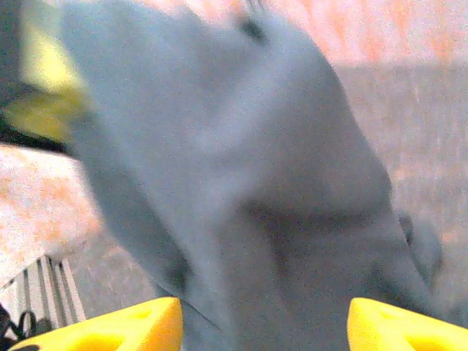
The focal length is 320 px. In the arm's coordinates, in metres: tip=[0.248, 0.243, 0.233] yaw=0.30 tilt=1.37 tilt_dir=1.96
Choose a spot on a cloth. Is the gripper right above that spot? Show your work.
Cloth: at (238, 179)
Where the gripper would land: below the picture
Offset right in the picture ≈ 0.000 m
Offset up in the picture ≈ 0.035 m
Picture right, in the arm's axes = (cos(yaw), sin(yaw)) = (cos(0.30), sin(0.30)) = (0.955, 0.296)
Picture up, in the arm's axes = (-sin(yaw), cos(yaw)) = (-0.296, 0.955)
Move = offset right × picture right + offset up × picture up = 0.000 × (0.955, 0.296) + 0.035 × (-0.296, 0.955) = (-0.010, 0.033) m
Goal = tip + move = (0.248, 0.243) + (-0.010, 0.033) = (0.238, 0.276) m
Length of the move = √((-0.010)² + 0.033²) = 0.034 m
Lined up (within 0.02 m)? 0.034 ≥ 0.02, so no
